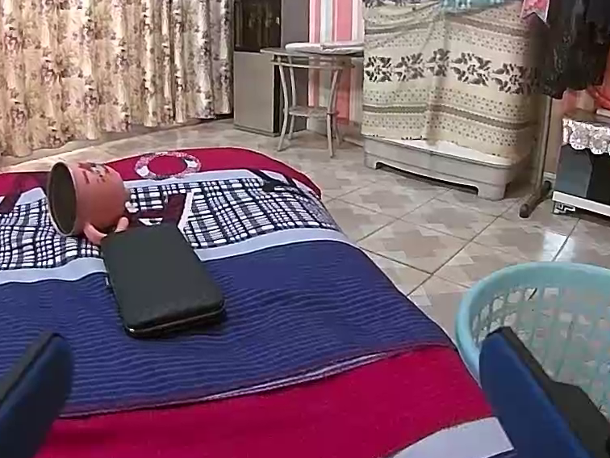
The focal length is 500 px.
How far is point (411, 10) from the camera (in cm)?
201.9
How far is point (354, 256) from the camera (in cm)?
46.9
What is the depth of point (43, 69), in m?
2.448
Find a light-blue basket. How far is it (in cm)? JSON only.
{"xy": [605, 332], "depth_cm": 41.8}
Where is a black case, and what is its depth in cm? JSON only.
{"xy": [161, 284], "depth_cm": 38.9}
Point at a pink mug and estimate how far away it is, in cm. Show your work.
Pixel: (85, 193)
Edge pixels: (87, 162), (87, 241)
Apparent size = 241 - 162 = 79 px
Real size ≈ 8.1 cm
Depth = focal length × real size / apparent size = 500 × 8.1 / 79 = 51.3 cm
